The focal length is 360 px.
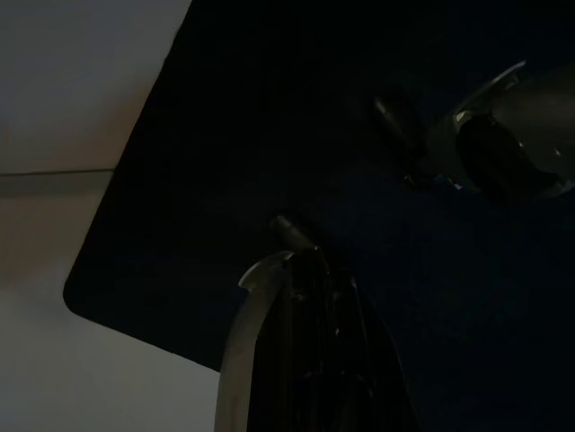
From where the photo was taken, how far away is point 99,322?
70.5cm

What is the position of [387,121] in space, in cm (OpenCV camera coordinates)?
(16.4, -16.5, 61.0)

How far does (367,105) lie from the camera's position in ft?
2.057

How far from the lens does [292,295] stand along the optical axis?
0.298ft

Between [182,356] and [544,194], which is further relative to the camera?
[182,356]

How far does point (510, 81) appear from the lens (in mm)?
283

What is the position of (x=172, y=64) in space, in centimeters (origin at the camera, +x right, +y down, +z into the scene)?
(-20.0, -26.4, 61.4)

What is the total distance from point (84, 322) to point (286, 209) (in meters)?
0.441

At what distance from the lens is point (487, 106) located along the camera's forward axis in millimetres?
293

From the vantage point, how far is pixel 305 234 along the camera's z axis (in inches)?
24.91

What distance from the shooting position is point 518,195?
0.968 feet

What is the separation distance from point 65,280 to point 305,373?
0.750 meters

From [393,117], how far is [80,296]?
660mm

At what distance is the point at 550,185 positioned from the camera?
0.269 m

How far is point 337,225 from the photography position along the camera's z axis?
659mm

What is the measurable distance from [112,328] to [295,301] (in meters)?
0.735

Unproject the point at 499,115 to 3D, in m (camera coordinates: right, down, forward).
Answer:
(0.162, -0.080, 0.279)

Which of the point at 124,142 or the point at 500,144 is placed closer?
the point at 500,144

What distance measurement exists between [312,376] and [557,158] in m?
0.254

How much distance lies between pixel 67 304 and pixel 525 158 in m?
0.771
